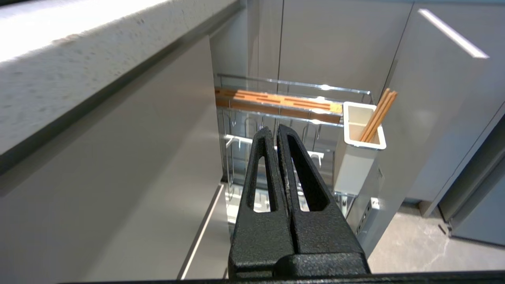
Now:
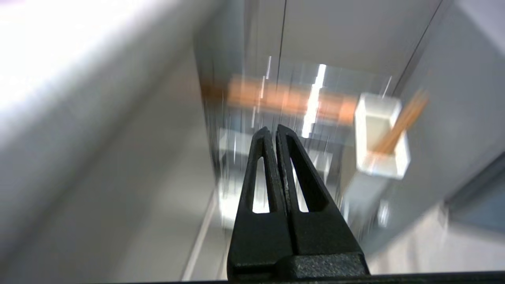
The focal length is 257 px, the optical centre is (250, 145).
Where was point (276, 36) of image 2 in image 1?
[274, 62]
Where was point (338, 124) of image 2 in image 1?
[328, 126]
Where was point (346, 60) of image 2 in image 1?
[334, 79]
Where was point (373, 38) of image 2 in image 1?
[354, 59]
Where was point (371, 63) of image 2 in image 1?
[355, 81]
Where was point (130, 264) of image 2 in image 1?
[157, 197]
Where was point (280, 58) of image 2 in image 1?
[278, 80]
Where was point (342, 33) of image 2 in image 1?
[328, 57]
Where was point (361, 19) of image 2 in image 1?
[342, 44]
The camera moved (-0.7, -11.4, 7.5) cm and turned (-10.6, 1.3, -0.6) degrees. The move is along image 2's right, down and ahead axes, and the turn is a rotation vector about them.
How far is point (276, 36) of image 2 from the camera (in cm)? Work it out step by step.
In image 1: (274, 62)
Lens distortion: small
Corrected for the turn = (274, 62) rotated by (10.6, -1.3, 0.6) degrees = (271, 6)
Disparity in y = 6 - 36 = -30 px
Pixels from centre = 6 - 145 = -139 px
Depth = (focal length * move down - pixels from centre * move ahead) / disparity = (257 * (-11.4) - (-139) * 7.5) / (-30) = (-2929.8 - (-1042.5)) / (-30) = -1887.3 / (-30) = 62.9 cm
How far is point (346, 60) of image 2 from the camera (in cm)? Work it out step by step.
In image 1: (334, 79)
Lens distortion: small
Corrected for the turn = (334, 79) rotated by (10.6, -1.3, 0.6) degrees = (334, 27)
Disparity in y = 27 - 60 = -33 px
Pixels from centre = 27 - 145 = -118 px
Depth = (focal length * move down - pixels from centre * move ahead) / disparity = (257 * (-11.4) - (-118) * 7.5) / (-33) = (-2929.8 - (-885)) / (-33) = -2044.8 / (-33) = 62.0 cm
